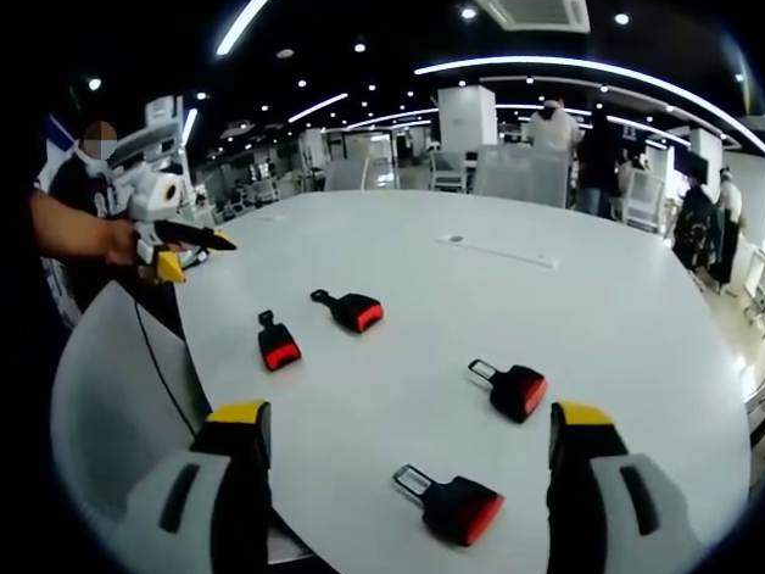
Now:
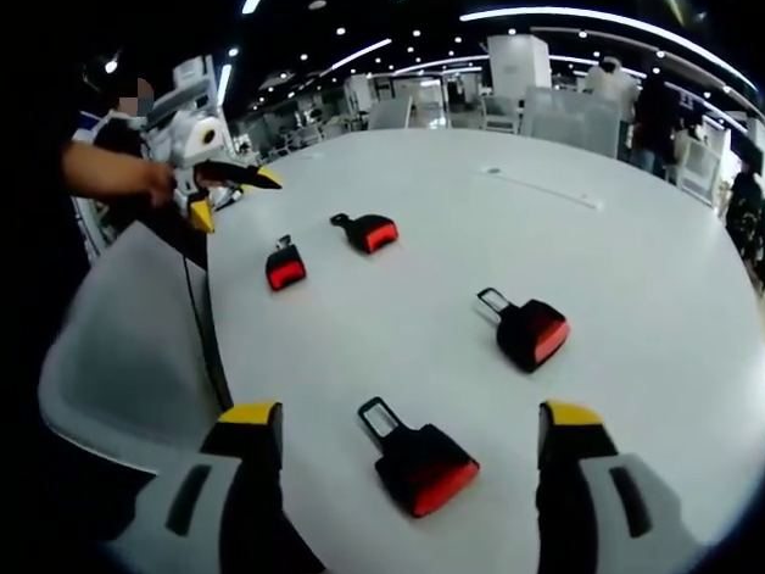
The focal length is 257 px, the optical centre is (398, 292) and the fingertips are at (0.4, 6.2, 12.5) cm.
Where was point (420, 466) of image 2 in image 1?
[462, 507]
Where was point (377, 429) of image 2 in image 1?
[413, 489]
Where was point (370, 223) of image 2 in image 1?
[357, 304]
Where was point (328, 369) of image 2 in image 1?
[349, 447]
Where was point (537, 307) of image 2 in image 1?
[520, 371]
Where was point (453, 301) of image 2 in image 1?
[445, 373]
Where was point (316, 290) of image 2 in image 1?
[312, 371]
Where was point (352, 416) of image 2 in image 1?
[387, 484]
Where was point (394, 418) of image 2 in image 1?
[425, 478]
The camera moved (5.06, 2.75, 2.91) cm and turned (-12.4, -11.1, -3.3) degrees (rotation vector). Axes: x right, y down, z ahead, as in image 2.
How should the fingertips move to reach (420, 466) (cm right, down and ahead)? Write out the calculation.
Match in image 1: (462, 507)
Lens distortion: too large to triangulate
Depth ≈ 11.8 cm
Right of the camera ≈ 1.2 cm
Down from the camera ≈ 9.6 cm
From the fingertips = (right, down, depth) - fingertips = (1.2, 9.6, 11.8) - (0.4, 6.2, 12.5) = (0.8, 3.4, -0.7) cm
Between the fingers? no
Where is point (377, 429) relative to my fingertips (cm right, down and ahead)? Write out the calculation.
Match in image 1: (413, 489)
Lens distortion: significant, but it mostly cancels in the depth
Without the rotation = (413, 489) rotated by (12.4, 11.1, 3.3) degrees = (450, 417)
Parallax in x = 450 - 377 = 73 px
Pixels from centre = 450 - 398 = 52 px
Depth = (focal length × move right - pixels from centre × move ahead) / parallax = (257 × 5.06 - 52 × 2.91) / 73 = (1300.42 - 151.32) / 73 = 1149.1 / 73 = 15.7 cm
Right of the camera ≈ -1.5 cm
Down from the camera ≈ 9.3 cm
From the fingertips = (right, down, depth) - fingertips = (-1.5, 9.3, 15.7) - (0.4, 6.2, 12.5) = (-1.9, 3.1, 3.2) cm
Between the fingers? no
